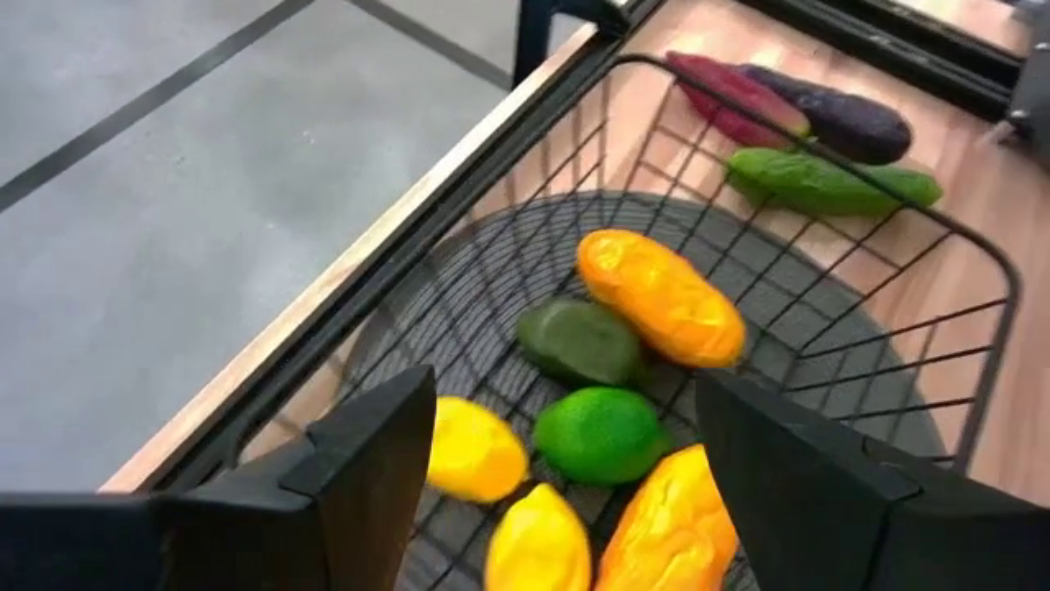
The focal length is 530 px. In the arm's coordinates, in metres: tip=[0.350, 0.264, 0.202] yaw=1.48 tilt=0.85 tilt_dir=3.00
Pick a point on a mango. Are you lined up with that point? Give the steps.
Mango: pixel (660, 296)
Where the gripper would land, going straight down: (531, 507)
Error right in the image ≈ 0.071 m
Error up in the image ≈ 0.111 m
Image right, in the arm's axes = (cos(yaw), sin(yaw)) = (cos(1.48), sin(1.48)) = (0.091, 0.996)
Image up, in the arm's axes = (-sin(yaw), cos(yaw)) = (-0.996, 0.091)
Move = error right · image right + error up · image up = 0.071 · (0.091, 0.996) + 0.111 · (-0.996, 0.091) = (-0.104, 0.081) m
Goal = tip + move = (0.350, 0.264) + (-0.104, 0.081) = (0.246, 0.345) m
Length of the move = √((-0.104)² + 0.081²) = 0.132 m
Lined up (within 0.02 m)? 0.132 ≥ 0.02, so no
